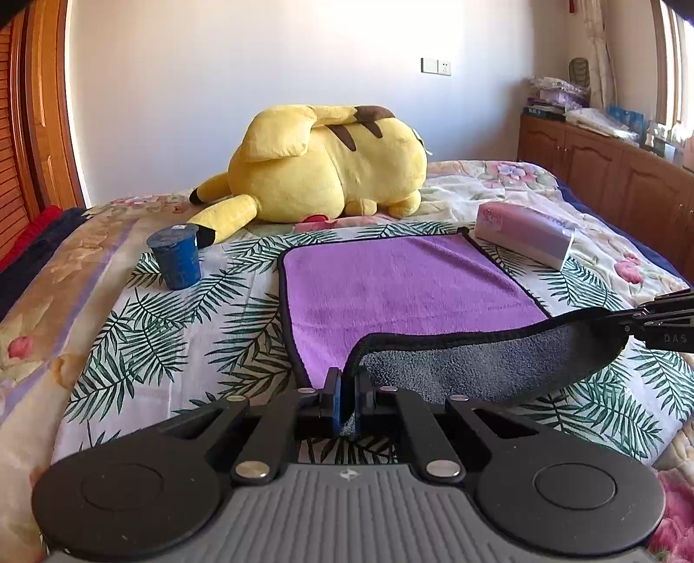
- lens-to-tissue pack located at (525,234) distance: 405 mm.
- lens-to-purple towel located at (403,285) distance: 344 mm.
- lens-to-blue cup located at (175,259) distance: 325 mm.
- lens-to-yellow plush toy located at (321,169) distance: 510 mm.
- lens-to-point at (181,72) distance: 1026 mm.
